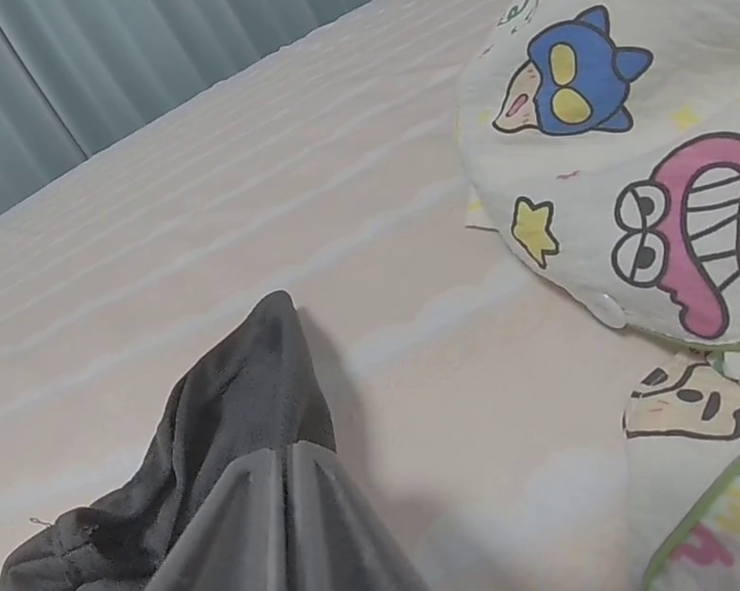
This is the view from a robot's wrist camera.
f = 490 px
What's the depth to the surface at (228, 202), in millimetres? 351 millimetres
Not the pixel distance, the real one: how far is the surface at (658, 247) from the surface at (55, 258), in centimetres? 51.6 centimetres
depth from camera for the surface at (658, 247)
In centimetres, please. 11.4 centimetres
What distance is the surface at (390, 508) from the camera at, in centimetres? 13.3 centimetres
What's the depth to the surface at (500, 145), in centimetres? 16.8 centimetres
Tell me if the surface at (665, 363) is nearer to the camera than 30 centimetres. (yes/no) yes
